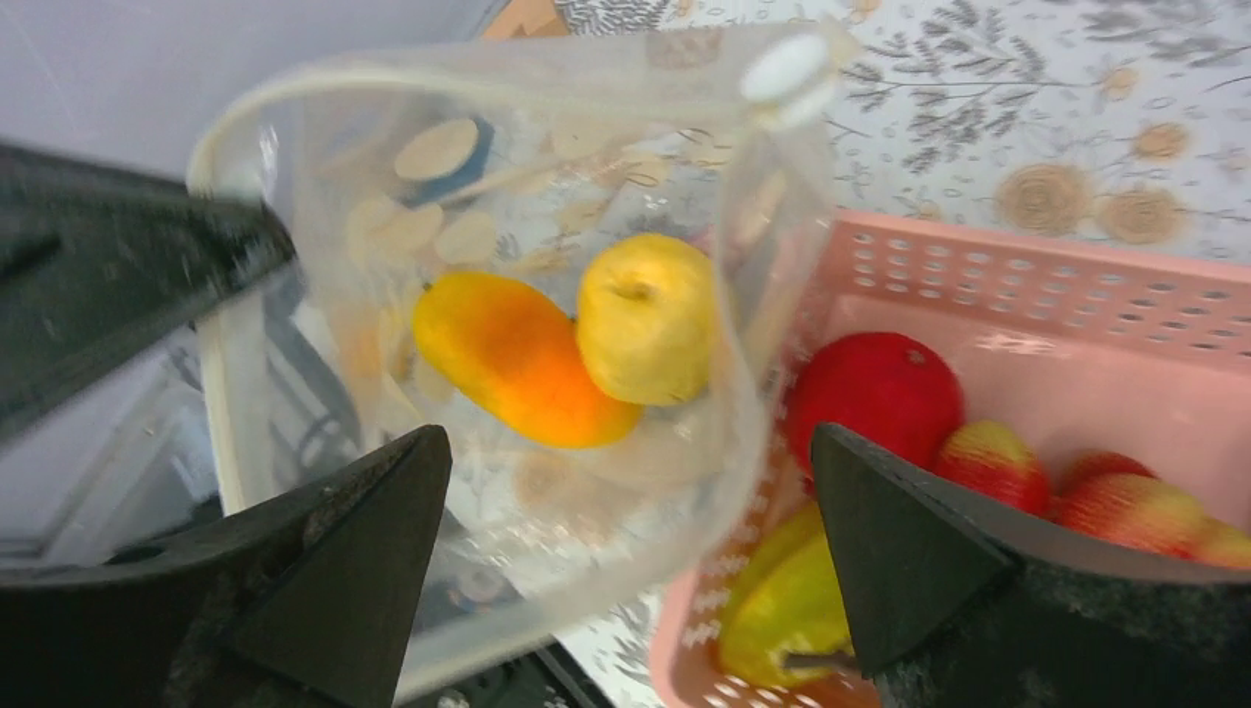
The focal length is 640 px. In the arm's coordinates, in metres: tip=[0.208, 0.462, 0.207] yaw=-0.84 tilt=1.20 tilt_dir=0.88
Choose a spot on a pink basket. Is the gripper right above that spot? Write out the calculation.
Pink basket: pixel (1092, 338)
Where the gripper would land: (764, 496)
Offset right in the picture ≈ 0.147 m
Offset up in the picture ≈ 0.065 m
Picture right, in the arm's axes = (cos(yaw), sin(yaw)) = (cos(-0.84), sin(-0.84)) = (0.667, -0.745)
Picture up, in the arm's axes = (-sin(yaw), cos(yaw)) = (0.745, 0.667)
Move = offset right × picture right + offset up × picture up = 0.147 × (0.667, -0.745) + 0.065 × (0.745, 0.667) = (0.146, -0.066) m
New position = tip + move = (0.208, 0.462) + (0.146, -0.066) = (0.354, 0.396) m
Length of the move = √(0.146² + (-0.066)²) = 0.160 m
Lined up (within 0.02 m)? 0.160 ≥ 0.02, so no
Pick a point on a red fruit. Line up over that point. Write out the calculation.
Red fruit: pixel (987, 460)
Where the gripper would land: (764, 496)
Offset right in the picture ≈ 0.088 m
Offset up in the picture ≈ 0.004 m
Picture right, in the arm's axes = (cos(yaw), sin(yaw)) = (cos(-0.84), sin(-0.84)) = (0.667, -0.745)
Picture up, in the arm's axes = (-sin(yaw), cos(yaw)) = (0.745, 0.667)
Move = offset right × picture right + offset up × picture up = 0.088 × (0.667, -0.745) + 0.004 × (0.745, 0.667) = (0.062, -0.063) m
New position = tip + move = (0.208, 0.462) + (0.062, -0.063) = (0.270, 0.399) m
Length of the move = √(0.062² + (-0.063)²) = 0.088 m
Already lined up (within 0.02 m)? 0.088 ≥ 0.02, so no
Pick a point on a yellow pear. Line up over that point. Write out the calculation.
Yellow pear: pixel (645, 291)
Where the gripper would land: (764, 496)
Offset right in the picture ≈ -0.026 m
Offset up in the picture ≈ 0.073 m
Picture right, in the arm's axes = (cos(yaw), sin(yaw)) = (cos(-0.84), sin(-0.84)) = (0.667, -0.745)
Picture up, in the arm's axes = (-sin(yaw), cos(yaw)) = (0.745, 0.667)
Move = offset right × picture right + offset up × picture up = -0.026 × (0.667, -0.745) + 0.073 × (0.745, 0.667) = (0.037, 0.068) m
New position = tip + move = (0.208, 0.462) + (0.037, 0.068) = (0.245, 0.530) m
Length of the move = √(0.037² + 0.068²) = 0.077 m
Already lined up (within 0.02 m)? 0.077 ≥ 0.02, so no
